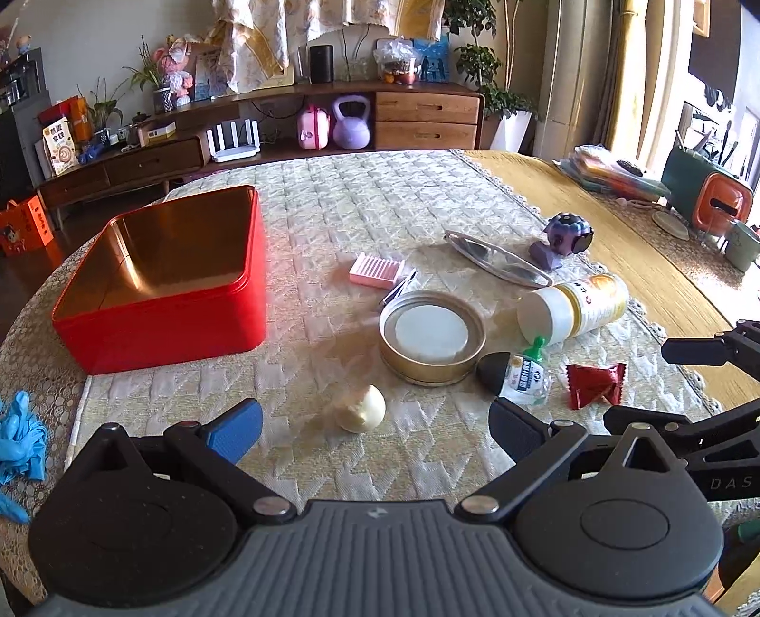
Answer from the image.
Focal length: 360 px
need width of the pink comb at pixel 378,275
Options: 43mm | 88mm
43mm
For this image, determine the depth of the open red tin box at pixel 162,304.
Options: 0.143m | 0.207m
0.207m
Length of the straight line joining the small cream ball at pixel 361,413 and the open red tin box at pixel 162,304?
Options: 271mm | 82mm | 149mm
149mm
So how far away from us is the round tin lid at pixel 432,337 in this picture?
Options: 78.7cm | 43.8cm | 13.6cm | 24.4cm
24.4cm
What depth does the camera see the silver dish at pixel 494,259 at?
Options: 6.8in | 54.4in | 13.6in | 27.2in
13.6in
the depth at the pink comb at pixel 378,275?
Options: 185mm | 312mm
312mm
